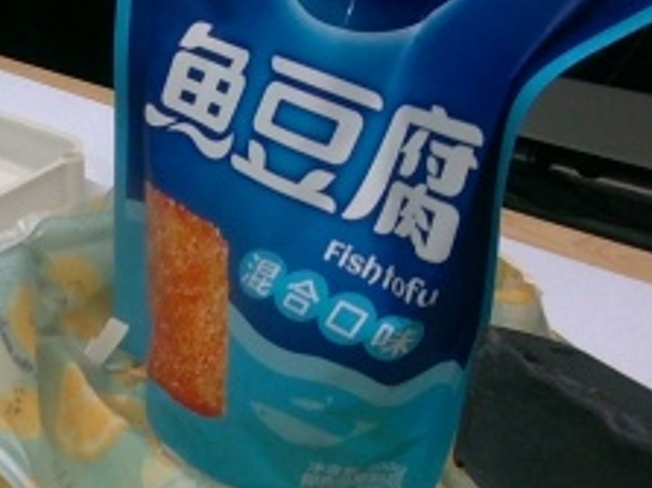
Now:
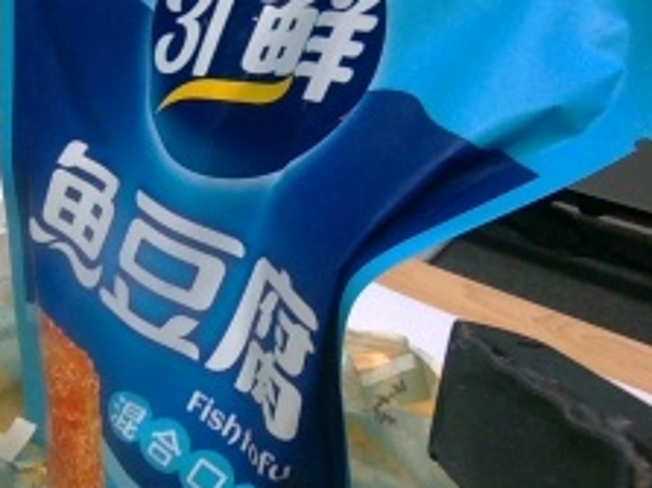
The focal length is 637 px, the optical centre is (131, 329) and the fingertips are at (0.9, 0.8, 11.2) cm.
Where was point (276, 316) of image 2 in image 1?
[428, 149]
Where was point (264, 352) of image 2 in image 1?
[412, 187]
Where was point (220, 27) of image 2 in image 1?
out of view
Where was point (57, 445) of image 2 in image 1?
[170, 325]
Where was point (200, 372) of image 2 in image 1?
[336, 223]
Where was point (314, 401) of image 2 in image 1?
[469, 221]
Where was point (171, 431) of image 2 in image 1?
[307, 280]
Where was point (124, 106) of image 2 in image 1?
out of view
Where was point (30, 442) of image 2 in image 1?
[119, 347]
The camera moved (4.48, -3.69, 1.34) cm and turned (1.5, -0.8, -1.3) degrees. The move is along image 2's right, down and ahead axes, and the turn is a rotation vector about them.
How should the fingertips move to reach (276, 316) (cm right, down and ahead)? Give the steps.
Same point in image 1: (428, 149)
Lens distortion: small
With the camera's turn undone = (428, 149) rotated by (-1.5, 0.8, 1.3) degrees = (441, 173)
Parallax in x = 441 - 276 = 165 px
Pixels from centre = 441 - 131 = 310 px
Depth = (focal length * move right - pixels from centre * move ahead) / parallax = (637 * 4.48 - 310 * 1.34) / 165 = (2853.76 - 415.4) / 165 = 2438.36 / 165 = 14.8 cm
Right of the camera = (x - centre x) * depth / focal length = (276 - 131) * 14.8 / 637 = 3.4 cm
Down from the camera = (y - centre y) * depth / focal length = (316 - 329) * 14.8 / 637 = -0.3 cm
From the fingertips = (right, down, depth) - fingertips = (3.4, -0.3, 14.8) - (0.9, 0.8, 11.2) = (2.5, -1.1, 3.6) cm
Between the fingers? no
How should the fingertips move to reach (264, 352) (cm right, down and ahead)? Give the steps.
Same point in image 1: (412, 187)
Lens distortion: small
With the camera's turn undone = (412, 187) rotated by (-1.5, 0.8, 1.3) degrees = (424, 210)
Parallax in x = 424 - 264 = 160 px
Pixels from centre = 424 - 131 = 293 px
Depth = (focal length * move right - pixels from centre * move ahead) / parallax = (637 * 4.48 - 293 * 1.34) / 160 = (2853.76 - 392.62) / 160 = 2461.14 / 160 = 15.4 cm
Right of the camera = (x - centre x) * depth / focal length = (264 - 131) * 15.4 / 637 = 3.2 cm
Down from the camera = (y - centre y) * depth / focal length = (352 - 329) * 15.4 / 637 = 0.6 cm
From the fingertips = (right, down, depth) - fingertips = (3.2, 0.6, 15.4) - (0.9, 0.8, 11.2) = (2.3, -0.2, 4.2) cm
Between the fingers? no
